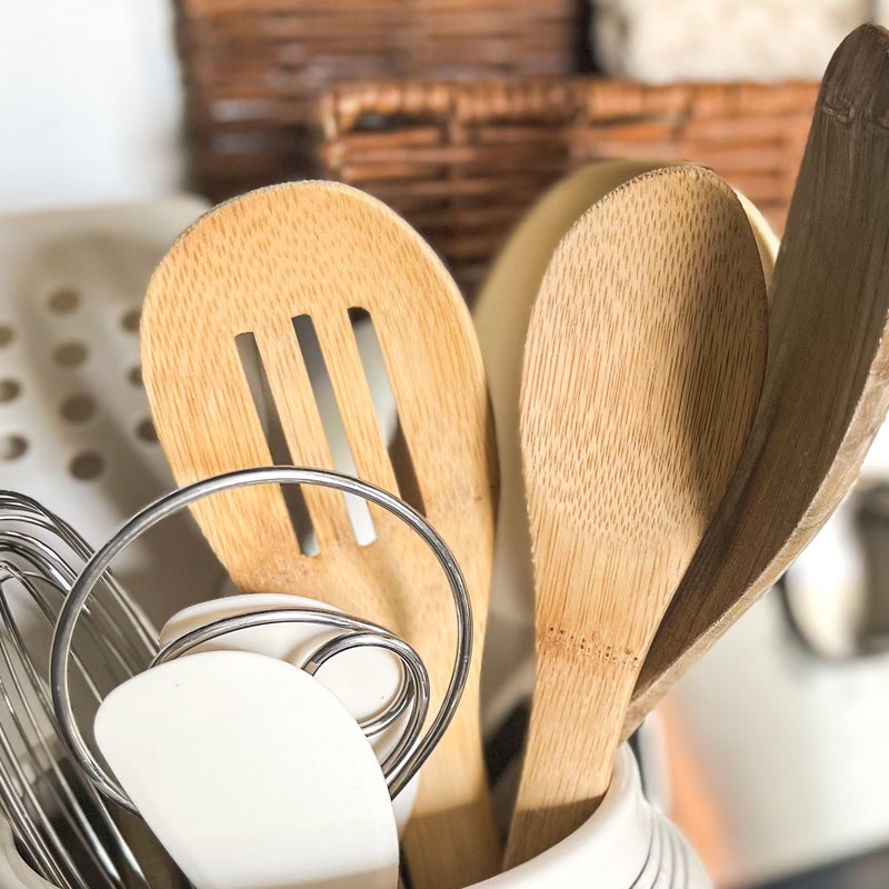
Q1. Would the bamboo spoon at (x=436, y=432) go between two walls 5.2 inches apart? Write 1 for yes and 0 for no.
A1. 1

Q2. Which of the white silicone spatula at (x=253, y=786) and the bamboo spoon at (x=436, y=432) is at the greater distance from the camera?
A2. the bamboo spoon

